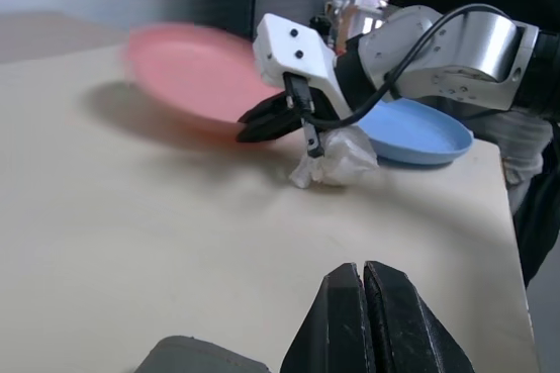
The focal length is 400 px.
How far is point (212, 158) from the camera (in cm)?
36.5
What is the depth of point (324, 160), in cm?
33.7
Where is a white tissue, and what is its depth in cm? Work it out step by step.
Position in the image: (349, 157)
Edges: (297, 167), (372, 150)
Apparent size = √((372 − 297)² + (167 − 150)²) = 77 px
Physical size ≈ 6.7 cm
Depth = focal length × physical size / apparent size = 400 × 6.7 / 77 = 34.8 cm
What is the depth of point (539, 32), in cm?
28.6
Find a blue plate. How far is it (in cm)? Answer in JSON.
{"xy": [446, 140], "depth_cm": 52.7}
